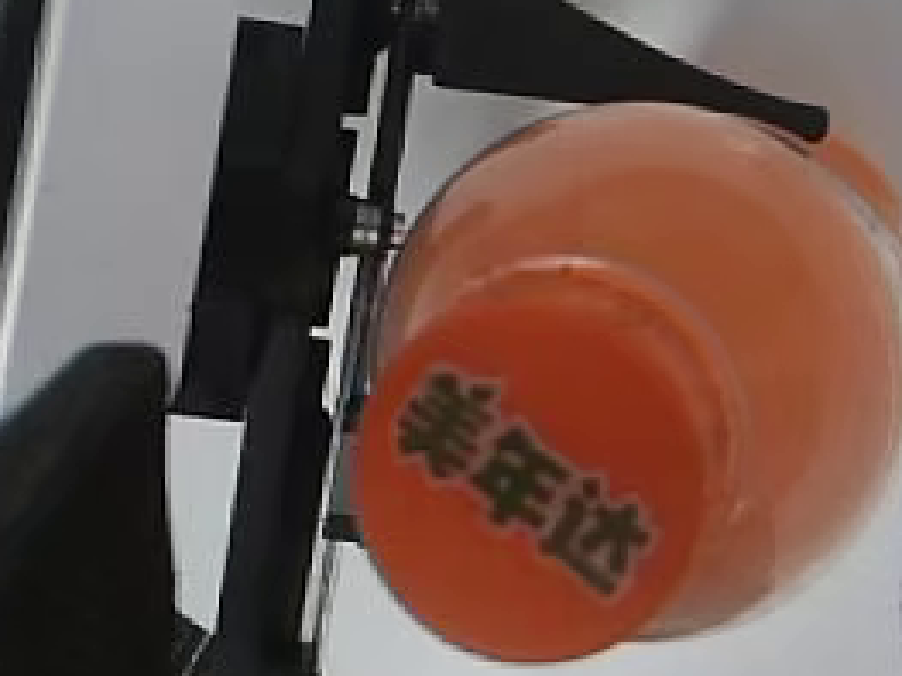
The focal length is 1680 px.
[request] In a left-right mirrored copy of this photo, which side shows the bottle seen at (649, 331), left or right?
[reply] left
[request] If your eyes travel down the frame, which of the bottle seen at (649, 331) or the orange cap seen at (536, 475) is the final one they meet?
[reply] the orange cap
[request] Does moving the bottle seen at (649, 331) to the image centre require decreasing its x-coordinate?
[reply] yes
